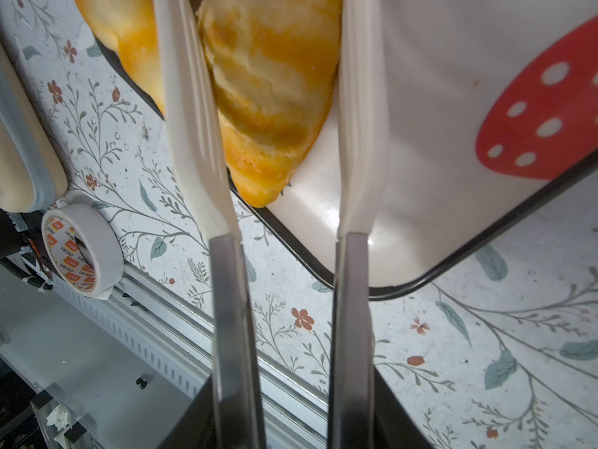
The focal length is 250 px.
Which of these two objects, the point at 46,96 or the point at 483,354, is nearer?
the point at 483,354

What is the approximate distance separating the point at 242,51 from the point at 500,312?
0.171 metres

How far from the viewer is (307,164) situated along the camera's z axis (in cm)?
14.8

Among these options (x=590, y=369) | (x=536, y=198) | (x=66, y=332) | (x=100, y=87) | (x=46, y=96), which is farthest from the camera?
(x=66, y=332)

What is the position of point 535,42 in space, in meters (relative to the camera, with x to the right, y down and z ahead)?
(0.091, -0.065, 0.097)

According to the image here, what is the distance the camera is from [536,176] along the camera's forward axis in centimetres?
10.4

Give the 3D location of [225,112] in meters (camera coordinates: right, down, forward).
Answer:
(-0.032, -0.045, 0.107)

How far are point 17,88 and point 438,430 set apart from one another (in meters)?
0.434

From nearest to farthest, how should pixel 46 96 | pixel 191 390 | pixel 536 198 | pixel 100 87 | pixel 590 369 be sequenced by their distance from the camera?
pixel 536 198, pixel 590 369, pixel 100 87, pixel 46 96, pixel 191 390

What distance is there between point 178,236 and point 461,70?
22.0 centimetres

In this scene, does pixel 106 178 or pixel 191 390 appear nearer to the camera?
pixel 106 178

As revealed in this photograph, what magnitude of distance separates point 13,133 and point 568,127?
376 millimetres

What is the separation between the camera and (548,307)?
0.418ft

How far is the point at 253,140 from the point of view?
4.38 inches

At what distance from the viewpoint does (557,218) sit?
4.51 inches

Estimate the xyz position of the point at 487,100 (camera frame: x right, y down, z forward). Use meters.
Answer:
(0.080, -0.050, 0.107)

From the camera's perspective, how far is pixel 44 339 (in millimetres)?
451

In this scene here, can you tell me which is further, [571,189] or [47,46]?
[47,46]

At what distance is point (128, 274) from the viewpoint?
0.274 m

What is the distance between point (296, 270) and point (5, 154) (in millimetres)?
270

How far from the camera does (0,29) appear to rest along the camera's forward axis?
22.5 cm

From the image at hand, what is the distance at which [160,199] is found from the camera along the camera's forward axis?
8.41 inches

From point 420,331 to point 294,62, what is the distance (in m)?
0.156
